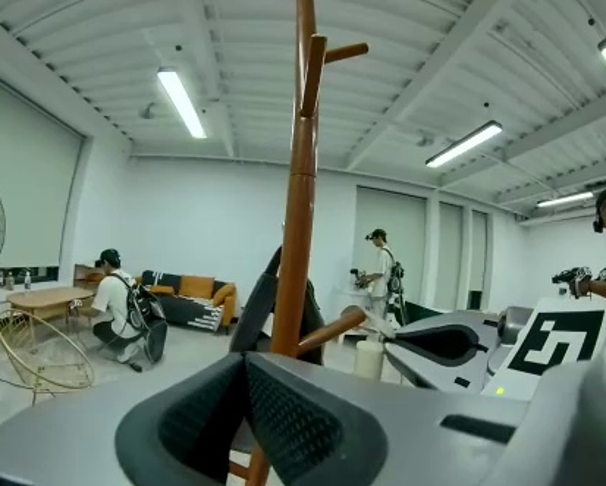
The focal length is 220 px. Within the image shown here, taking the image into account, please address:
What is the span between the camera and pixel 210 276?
4104 mm

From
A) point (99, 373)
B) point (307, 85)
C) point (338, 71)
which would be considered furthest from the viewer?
point (338, 71)

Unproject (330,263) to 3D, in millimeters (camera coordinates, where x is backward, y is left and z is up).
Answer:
(-4482, -556, -403)

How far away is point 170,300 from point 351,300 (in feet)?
10.441

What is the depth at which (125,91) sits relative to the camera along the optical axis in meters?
2.273

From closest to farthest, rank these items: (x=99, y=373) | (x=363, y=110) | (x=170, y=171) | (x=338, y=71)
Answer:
(x=99, y=373)
(x=338, y=71)
(x=363, y=110)
(x=170, y=171)

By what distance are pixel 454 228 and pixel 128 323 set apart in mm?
6675

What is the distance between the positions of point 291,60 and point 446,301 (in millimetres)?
5727

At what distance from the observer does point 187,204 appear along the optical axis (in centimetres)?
413.4

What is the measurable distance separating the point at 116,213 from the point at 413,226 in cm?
661.5

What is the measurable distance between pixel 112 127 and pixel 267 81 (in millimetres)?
3334

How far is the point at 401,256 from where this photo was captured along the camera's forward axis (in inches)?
192.77

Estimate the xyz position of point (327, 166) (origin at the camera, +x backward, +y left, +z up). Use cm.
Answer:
(-447.7, -53.5, 153.4)

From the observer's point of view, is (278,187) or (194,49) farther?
(278,187)

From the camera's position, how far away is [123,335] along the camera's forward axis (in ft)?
5.947

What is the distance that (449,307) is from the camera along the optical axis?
5.104 m

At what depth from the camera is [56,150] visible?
2097 millimetres

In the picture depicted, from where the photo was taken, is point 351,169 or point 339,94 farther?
point 351,169

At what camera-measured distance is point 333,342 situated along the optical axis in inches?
151.75

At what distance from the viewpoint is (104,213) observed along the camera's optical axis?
11.027 ft

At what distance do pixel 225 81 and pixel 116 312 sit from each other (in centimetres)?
311.5

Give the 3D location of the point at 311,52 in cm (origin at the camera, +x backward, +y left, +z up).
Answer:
(-23.7, -2.4, 23.9)

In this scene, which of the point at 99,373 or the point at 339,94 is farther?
the point at 339,94
